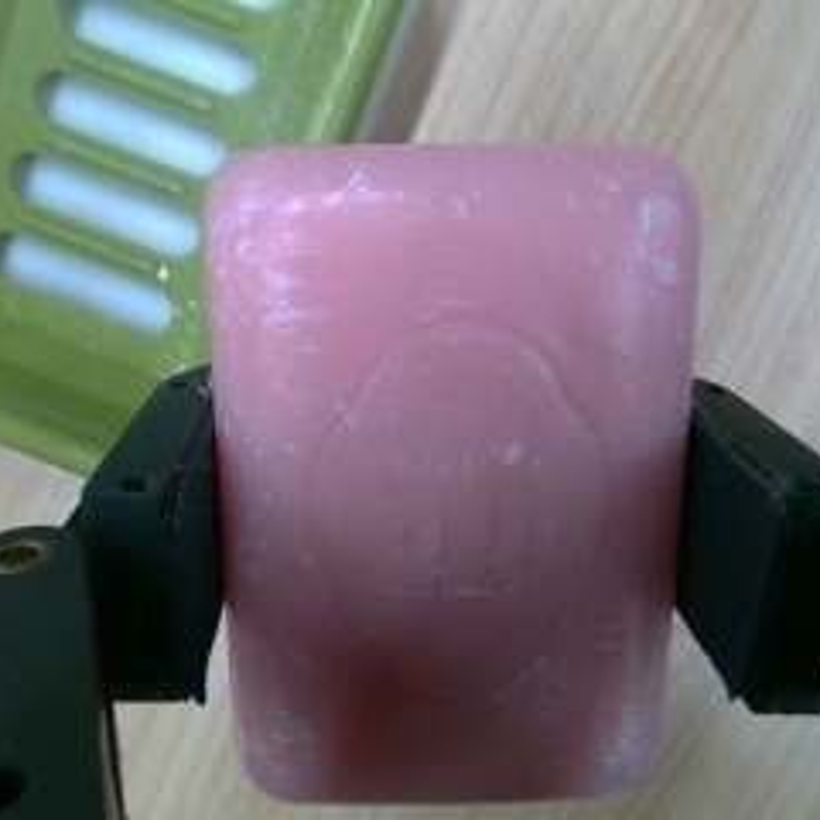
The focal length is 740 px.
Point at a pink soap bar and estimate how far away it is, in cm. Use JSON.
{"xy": [456, 281], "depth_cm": 7.3}
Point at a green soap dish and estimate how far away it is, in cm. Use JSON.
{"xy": [22, 131], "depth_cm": 15.4}
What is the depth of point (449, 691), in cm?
8.2
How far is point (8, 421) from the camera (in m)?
0.14
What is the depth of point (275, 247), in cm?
7.3
